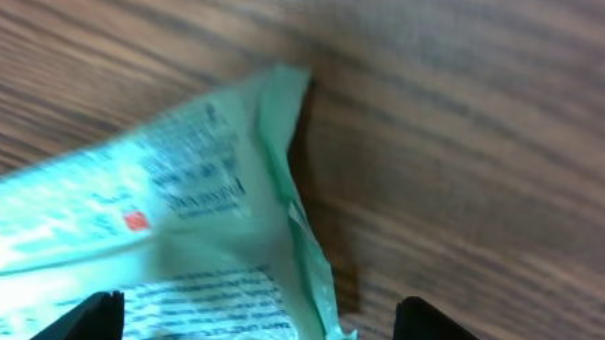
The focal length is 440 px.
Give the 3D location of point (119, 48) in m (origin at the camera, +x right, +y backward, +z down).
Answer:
(-0.050, -0.117, -0.034)

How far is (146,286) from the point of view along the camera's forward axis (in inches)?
4.44

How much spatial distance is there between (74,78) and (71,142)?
0.061ft

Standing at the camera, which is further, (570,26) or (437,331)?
(570,26)

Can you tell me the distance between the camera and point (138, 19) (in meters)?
0.12

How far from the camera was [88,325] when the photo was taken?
7.6 cm

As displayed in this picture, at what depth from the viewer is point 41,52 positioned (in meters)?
0.12

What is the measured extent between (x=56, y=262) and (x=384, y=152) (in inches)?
3.66

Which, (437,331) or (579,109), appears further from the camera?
(579,109)

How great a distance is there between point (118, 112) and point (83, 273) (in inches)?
1.77

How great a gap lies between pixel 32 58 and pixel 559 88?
14.1 cm

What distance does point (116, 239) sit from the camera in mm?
111

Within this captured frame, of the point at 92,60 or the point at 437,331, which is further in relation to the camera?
the point at 92,60

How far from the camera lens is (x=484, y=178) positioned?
0.393ft

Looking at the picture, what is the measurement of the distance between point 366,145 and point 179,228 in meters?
0.05

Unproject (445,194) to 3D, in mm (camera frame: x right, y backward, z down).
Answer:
(37, -121, 6)

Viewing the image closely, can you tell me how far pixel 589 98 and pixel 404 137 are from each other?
0.04m

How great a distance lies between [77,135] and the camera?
0.12 m

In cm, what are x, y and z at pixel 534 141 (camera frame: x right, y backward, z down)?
(5.8, -11.7, -0.7)

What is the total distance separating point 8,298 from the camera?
11.8 centimetres

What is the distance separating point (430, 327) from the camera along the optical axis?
80mm
